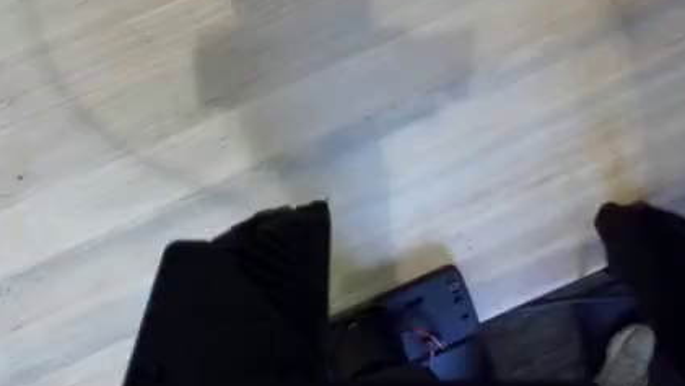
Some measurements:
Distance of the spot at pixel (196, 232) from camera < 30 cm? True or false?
False.
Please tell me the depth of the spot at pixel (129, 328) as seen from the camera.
~47.8 cm.
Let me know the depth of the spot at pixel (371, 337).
~49.1 cm.
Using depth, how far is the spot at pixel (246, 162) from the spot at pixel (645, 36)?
~31.8 cm.
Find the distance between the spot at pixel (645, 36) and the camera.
~45.4 cm.
